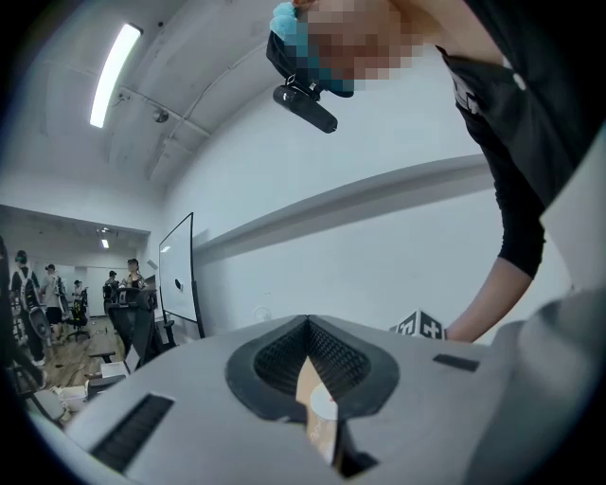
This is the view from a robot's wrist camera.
**Question:** which of pixel (191, 228) and pixel (311, 133) does the camera see from farther away
**Answer:** pixel (191, 228)

**Question:** Give the depth of pixel (299, 137) relative to the camera. A rough figure will do.
**Answer:** roughly 81 centimetres

**Question:** From where this photo was taken, how far away is pixel (275, 201)? A rough figure will do.
**Answer:** roughly 83 centimetres

**Question:** How far does pixel (395, 191) lie from the point of view of this shot? A rough figure will do.
**Answer:** roughly 68 centimetres

**Question:** How far is pixel (275, 201) to pixel (299, 137)? A rough figure will do.
**Answer:** roughly 46 centimetres

**Question:** Compute the depth of pixel (421, 184) in camera coordinates. A rough figure will do.
**Answer:** roughly 61 centimetres

**Question:** Determine the distance from pixel (431, 263) to pixel (421, 184). A rough figure will do.
**Answer:** roughly 42 centimetres

